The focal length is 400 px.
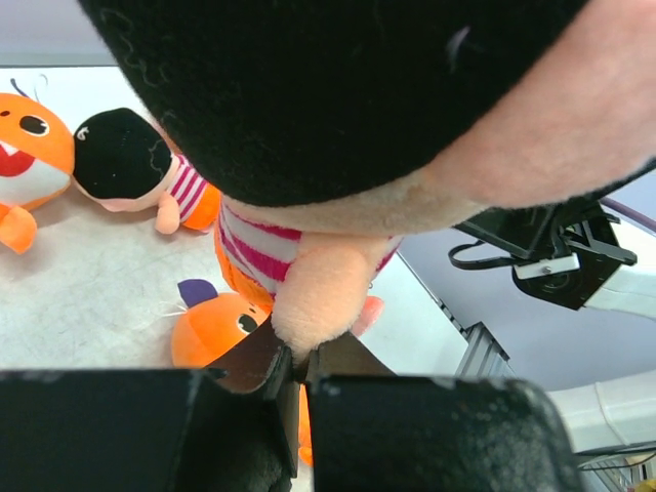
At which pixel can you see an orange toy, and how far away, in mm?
(210, 327), 366 mm

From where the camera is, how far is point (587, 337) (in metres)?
0.706

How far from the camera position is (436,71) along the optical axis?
2.09 inches

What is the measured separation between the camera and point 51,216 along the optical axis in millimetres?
417

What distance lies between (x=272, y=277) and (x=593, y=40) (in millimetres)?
89

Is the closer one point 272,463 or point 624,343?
point 272,463

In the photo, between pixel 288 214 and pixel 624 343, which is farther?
pixel 624 343

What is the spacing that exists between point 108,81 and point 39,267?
0.310 m

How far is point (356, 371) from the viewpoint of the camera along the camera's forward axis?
7.6cm

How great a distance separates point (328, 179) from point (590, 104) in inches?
1.57

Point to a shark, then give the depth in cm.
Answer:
(28, 154), 34.3 cm

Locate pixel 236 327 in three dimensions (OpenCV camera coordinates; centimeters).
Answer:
(-8.3, 7.1, 37.3)

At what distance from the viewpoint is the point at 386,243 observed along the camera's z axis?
0.101 m

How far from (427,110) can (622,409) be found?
0.462 m

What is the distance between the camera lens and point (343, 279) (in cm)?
9.8

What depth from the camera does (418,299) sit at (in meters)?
0.732

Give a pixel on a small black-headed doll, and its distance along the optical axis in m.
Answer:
(124, 159), 0.410 m

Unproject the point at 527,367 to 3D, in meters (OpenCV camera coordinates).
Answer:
(0.397, 0.231, 0.788)

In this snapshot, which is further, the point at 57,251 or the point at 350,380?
the point at 57,251

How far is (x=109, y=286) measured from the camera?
1.362 feet
